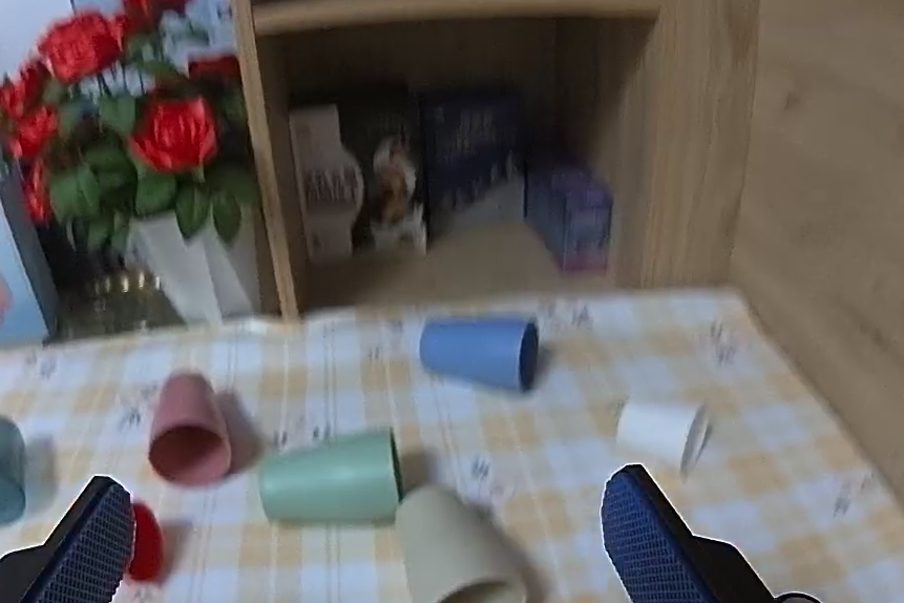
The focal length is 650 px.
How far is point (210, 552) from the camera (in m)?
0.48
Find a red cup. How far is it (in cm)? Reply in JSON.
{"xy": [183, 411], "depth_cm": 52.7}
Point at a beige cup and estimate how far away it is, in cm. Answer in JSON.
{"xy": [457, 581], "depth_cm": 36.7}
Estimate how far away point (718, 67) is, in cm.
59.4
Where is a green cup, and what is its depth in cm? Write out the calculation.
Position in the image: (347, 477)
Opposite edges: (323, 442), (337, 523)
Size in pixels = sqrt((337 - 323)^2 + (523 - 442)^2) = 82 px
True size ≈ 6.3 cm
Depth = focal length * true size / size in pixels = 650 * 6.3 / 82 = 49.9 cm
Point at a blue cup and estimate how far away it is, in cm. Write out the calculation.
Position in the image: (491, 349)
Opposite edges: (474, 382), (484, 316)
Size in pixels = sqrt((484 - 474)^2 + (382 - 316)^2) = 67 px
True size ≈ 6.4 cm
Depth = focal length * true size / size in pixels = 650 * 6.4 / 67 = 62.1 cm
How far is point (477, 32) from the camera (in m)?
0.90
